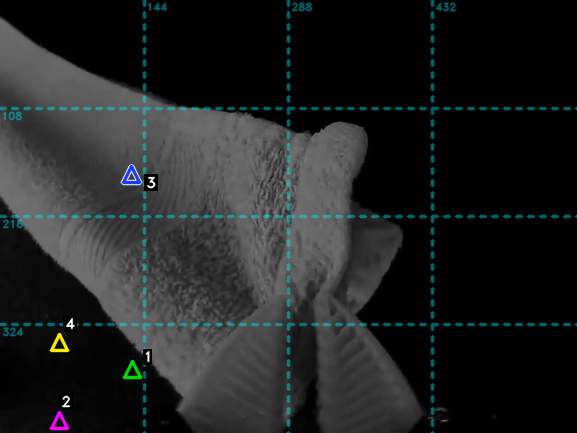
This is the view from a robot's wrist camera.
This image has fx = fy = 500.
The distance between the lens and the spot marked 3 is 6.6 inches.
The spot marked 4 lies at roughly 9.4 inches from the camera.
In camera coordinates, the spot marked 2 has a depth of 9.4 inches.
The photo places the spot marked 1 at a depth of 8.5 inches.
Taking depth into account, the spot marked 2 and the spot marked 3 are 6.7 inches apart.
